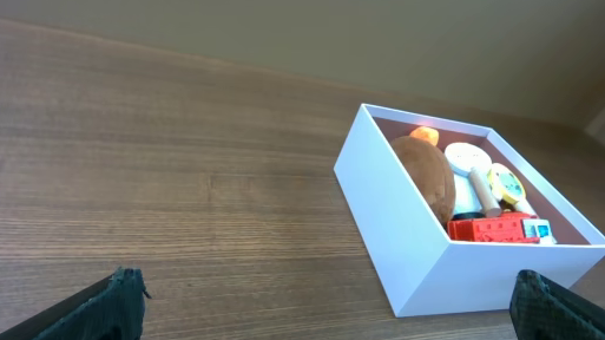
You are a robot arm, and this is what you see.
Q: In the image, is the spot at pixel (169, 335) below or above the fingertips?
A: below
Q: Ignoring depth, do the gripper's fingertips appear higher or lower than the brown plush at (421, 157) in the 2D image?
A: lower
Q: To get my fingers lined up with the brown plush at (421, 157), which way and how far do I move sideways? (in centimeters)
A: right by 8.9 centimeters
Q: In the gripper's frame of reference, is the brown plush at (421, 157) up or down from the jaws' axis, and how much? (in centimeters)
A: down by 9.5 centimeters
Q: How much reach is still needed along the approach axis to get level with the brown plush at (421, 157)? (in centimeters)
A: roughly 26.1 centimeters
